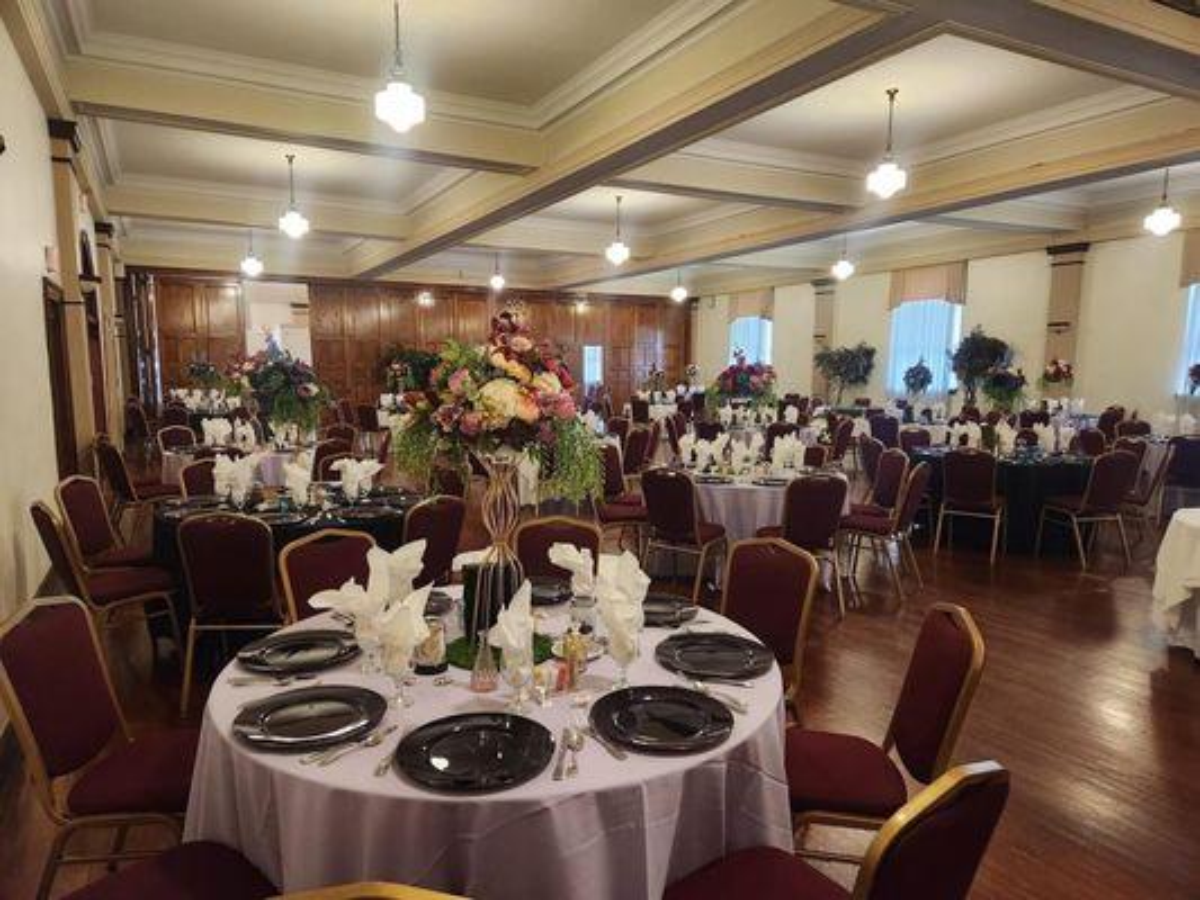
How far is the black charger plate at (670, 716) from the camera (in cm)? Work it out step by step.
Opposite edges: (588, 720), (734, 720)
True span ≈ 34.9 cm
Span in the image = 734 - 588 = 146 px
Focal length ≈ 750 px
Depth = focal length × true span / span in the image = 750 × 34.9 / 146 = 179.3 cm
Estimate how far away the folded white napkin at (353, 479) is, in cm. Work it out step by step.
Opposite edges: (331, 467), (382, 467)
True span ≈ 32.2 cm
Span in the image = 382 - 331 = 51 px
Depth = focal length × true span / span in the image = 750 × 32.2 / 51 = 473.5 cm
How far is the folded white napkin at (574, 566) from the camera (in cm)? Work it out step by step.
Opposite edges: (574, 545), (574, 595)
True span ≈ 14.6 cm
Span in the image = 595 - 545 = 50 px
Depth = focal length × true span / span in the image = 750 × 14.6 / 50 = 219.0 cm
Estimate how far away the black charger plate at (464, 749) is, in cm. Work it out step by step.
Opposite edges: (393, 753), (554, 753)
True span ≈ 35.3 cm
Span in the image = 554 - 393 = 161 px
Depth = focal length × true span / span in the image = 750 × 35.3 / 161 = 164.4 cm
